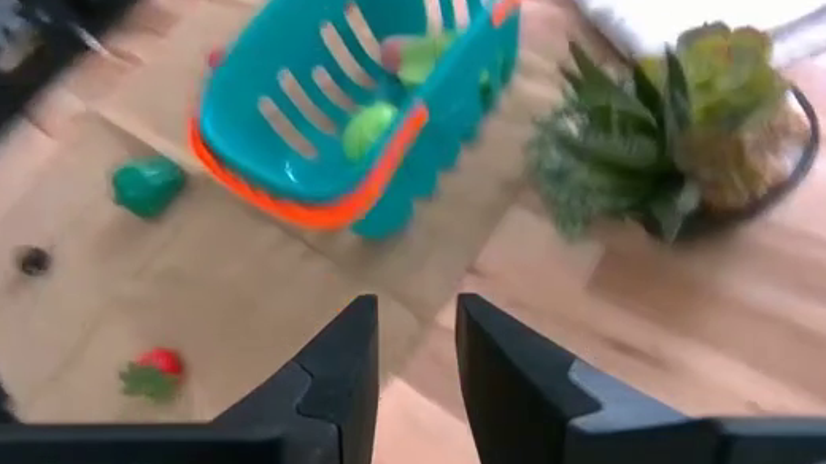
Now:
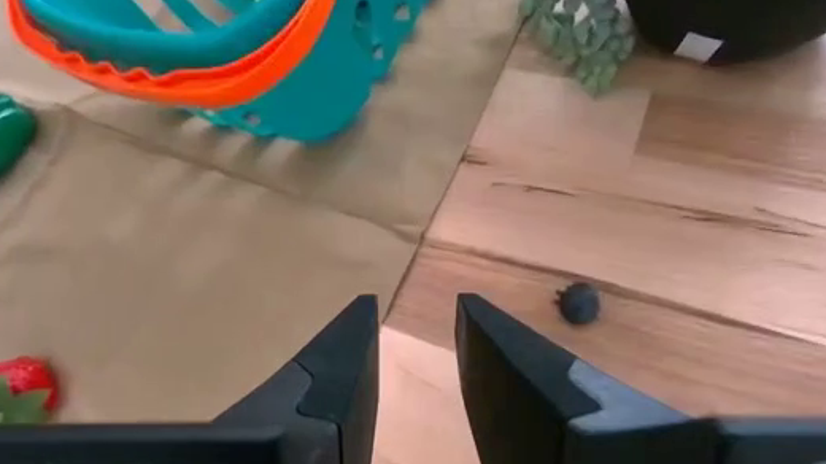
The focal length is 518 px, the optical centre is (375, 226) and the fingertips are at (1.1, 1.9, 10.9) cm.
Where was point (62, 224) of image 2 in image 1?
[196, 259]
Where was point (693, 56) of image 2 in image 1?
[642, 224]
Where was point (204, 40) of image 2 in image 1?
[306, 189]
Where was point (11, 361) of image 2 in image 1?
[154, 349]
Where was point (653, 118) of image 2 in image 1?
[603, 266]
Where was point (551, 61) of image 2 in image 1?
[544, 206]
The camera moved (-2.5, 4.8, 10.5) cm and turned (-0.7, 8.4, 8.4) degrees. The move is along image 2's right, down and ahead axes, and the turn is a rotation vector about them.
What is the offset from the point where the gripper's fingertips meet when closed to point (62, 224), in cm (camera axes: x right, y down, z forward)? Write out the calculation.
Same point in image 1: (196, 259)
Lens distortion: small
With the camera's turn undone = (196, 259) rotated by (0.7, -8.4, -8.4) degrees = (113, 288)
Parallax in y = 288 - 224 = 64 px
Pixels from centre = 288 - 226 = 62 px
Depth = (focal length * move down - pixels from centre * move ahead) / parallax = (518 * 4.8 - 62 * 10.5) / 64 = (2486.4 - 651) / 64 = 1835.4 / 64 = 28.7 cm
Right of the camera: about -17.5 cm
Down from the camera: about -0.1 cm
Offset = (right, down, depth) - fingertips = (-17.5, -0.1, 28.7) - (1.1, 1.9, 10.9) = (-18.6, -2.0, 17.8) cm
Would closing now pinch that exact spot? no
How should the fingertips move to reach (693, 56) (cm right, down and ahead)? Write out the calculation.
Same point in image 1: (642, 224)
Lens distortion: small
With the camera's turn undone = (642, 224) rotated by (0.7, -8.4, -8.4) degrees = (549, 187)
Parallax in x = 549 - 693 = -144 px
Pixels from centre = 549 - 375 = 174 px
Depth = (focal length * move right - pixels from centre * move ahead) / parallax = (518 * (-2.5) - 174 * 10.5) / (-144) = (-1295 - 1827) / (-144) = -3122 / (-144) = 21.7 cm
Right of the camera: about 13.5 cm
Down from the camera: about -7.2 cm
Offset = (right, down, depth) - fingertips = (13.5, -7.2, 21.7) - (1.1, 1.9, 10.9) = (12.4, -9.1, 10.8) cm
Would closing now pinch that exact spot? no
